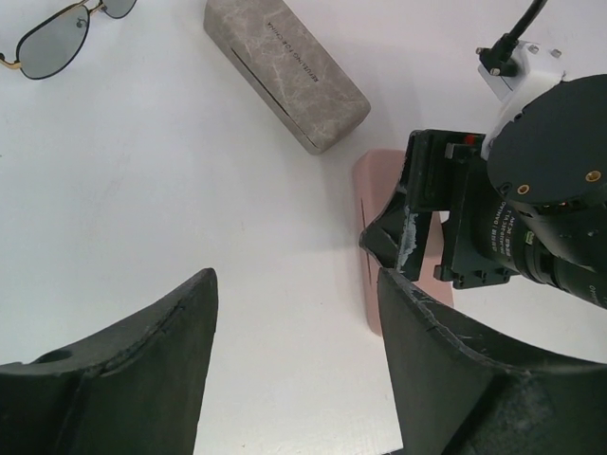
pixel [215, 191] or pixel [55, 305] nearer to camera pixel [55, 305]
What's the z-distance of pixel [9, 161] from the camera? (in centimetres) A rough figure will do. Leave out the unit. 28
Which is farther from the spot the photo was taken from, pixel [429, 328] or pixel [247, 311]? pixel [247, 311]
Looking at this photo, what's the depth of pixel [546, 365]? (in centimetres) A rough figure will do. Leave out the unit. 6
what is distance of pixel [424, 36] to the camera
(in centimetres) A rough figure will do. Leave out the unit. 47
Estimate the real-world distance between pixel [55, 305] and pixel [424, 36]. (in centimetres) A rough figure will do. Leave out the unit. 45
